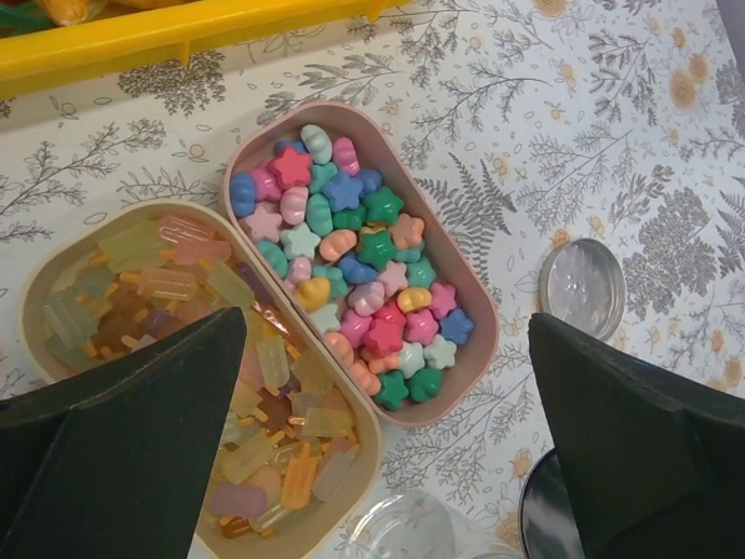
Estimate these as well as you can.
left or right from the fingertips to the pink tray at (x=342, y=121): Left.
the pink tray depth (from camera): 11 inches.
